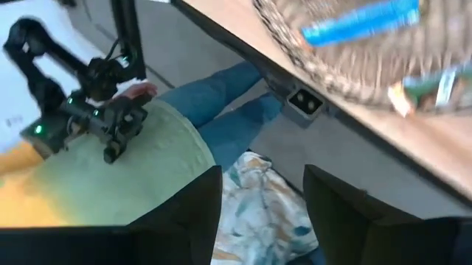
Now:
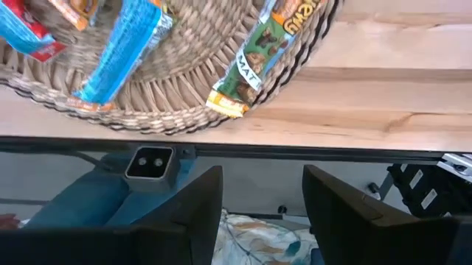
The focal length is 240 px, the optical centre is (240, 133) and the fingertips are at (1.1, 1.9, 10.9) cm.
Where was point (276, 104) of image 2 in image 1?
[435, 122]
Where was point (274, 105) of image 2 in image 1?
[432, 122]
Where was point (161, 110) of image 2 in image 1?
[341, 73]
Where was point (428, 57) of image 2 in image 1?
out of view
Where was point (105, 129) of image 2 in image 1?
[287, 59]
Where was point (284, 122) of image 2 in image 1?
[427, 138]
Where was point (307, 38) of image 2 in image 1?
out of view
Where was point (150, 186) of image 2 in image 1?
[295, 118]
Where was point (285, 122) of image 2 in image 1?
[428, 138]
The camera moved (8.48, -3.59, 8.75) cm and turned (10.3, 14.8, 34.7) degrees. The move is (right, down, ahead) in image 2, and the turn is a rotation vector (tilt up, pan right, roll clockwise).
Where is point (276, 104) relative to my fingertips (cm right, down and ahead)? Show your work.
In image 1: (435, 122)
Lens distortion: small
With the camera's turn undone = (435, 122) rotated by (-10.3, -14.8, -34.7) degrees = (327, 86)
Parallax in x = 327 - 276 = 51 px
Pixels from centre = 327 - 240 = 87 px
Depth = (focal length · move right - pixels from centre · move ahead) / parallax = (240 · 8.48 - 87 · 8.75) / 51 = (2035.2 - 761.25) / 51 = 1273.95 / 51 = 25.0 cm
Right of the camera = (x - centre x) · depth / focal length = (276 - 240) · 25.0 / 240 = 3.8 cm
Down from the camera = (y - centre y) · depth / focal length = (104 - 133) · 25.0 / 240 = -3.0 cm
From the fingertips = (right, down, depth) - fingertips = (3.8, -3.0, 25.0) - (1.1, 1.9, 10.9) = (2.7, -4.9, 14.1) cm
Would closing now pinch that exact spot? no
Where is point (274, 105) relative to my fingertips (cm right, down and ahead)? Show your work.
In image 1: (432, 122)
Lens distortion: small
With the camera's turn undone = (432, 122) rotated by (-10.3, -14.8, -34.7) degrees = (325, 87)
Parallax in x = 325 - 274 = 51 px
Pixels from centre = 325 - 240 = 85 px
Depth = (focal length · move right - pixels from centre · move ahead) / parallax = (240 · 8.48 - 85 · 8.75) / 51 = (2035.2 - 743.75) / 51 = 1291.45 / 51 = 25.3 cm
Right of the camera = (x - centre x) · depth / focal length = (274 - 240) · 25.3 / 240 = 3.6 cm
Down from the camera = (y - centre y) · depth / focal length = (105 - 133) · 25.3 / 240 = -3.0 cm
From the fingertips = (right, down, depth) - fingertips = (3.6, -3.0, 25.3) - (1.1, 1.9, 10.9) = (2.5, -4.9, 14.4) cm
Would closing now pinch that exact spot? no
